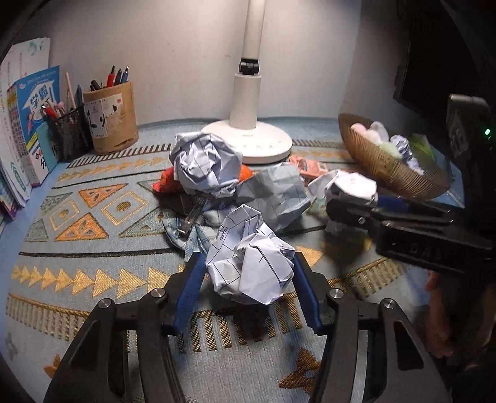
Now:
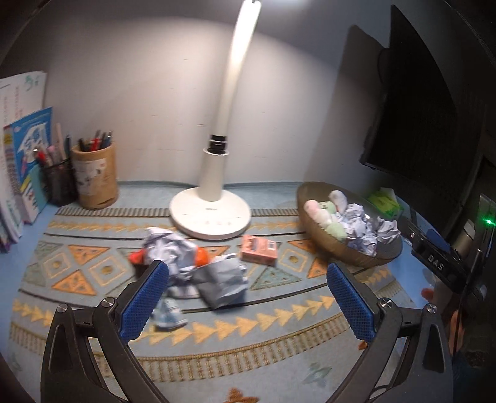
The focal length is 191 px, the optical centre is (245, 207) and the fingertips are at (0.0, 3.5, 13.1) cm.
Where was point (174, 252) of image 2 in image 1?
[212, 156]
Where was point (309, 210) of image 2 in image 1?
[358, 130]
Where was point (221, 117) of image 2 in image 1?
[251, 37]
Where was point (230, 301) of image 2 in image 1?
[289, 222]
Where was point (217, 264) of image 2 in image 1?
[271, 171]
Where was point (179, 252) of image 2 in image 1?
[219, 157]
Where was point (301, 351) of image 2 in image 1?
[376, 289]
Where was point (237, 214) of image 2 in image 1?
[277, 139]
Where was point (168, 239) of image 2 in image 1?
[205, 141]
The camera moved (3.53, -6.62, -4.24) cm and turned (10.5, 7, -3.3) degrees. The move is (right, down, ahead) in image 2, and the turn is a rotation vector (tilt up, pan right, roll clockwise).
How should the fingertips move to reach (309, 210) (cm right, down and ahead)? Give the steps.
In image 1: (358, 130)
Lens distortion: too large to triangulate
Estimated depth ~ 33.6 cm
Right of the camera ~ 11.8 cm
Down from the camera ~ 0.7 cm
Offset = (right, down, depth) - fingertips = (11.8, 0.7, 33.6) - (0.0, 3.5, 13.1) = (11.8, -2.8, 20.5) cm
Between the fingers? no
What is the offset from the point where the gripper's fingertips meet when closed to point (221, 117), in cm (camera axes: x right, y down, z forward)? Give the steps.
In image 1: (251, 37)
Lens distortion: too large to triangulate
Estimated depth ~ 30.3 cm
Right of the camera ~ -4.2 cm
Down from the camera ~ -15.5 cm
Offset = (right, down, depth) - fingertips = (-4.2, -15.5, 30.3) - (0.0, 3.5, 13.1) = (-4.2, -19.0, 17.2) cm
Between the fingers? no
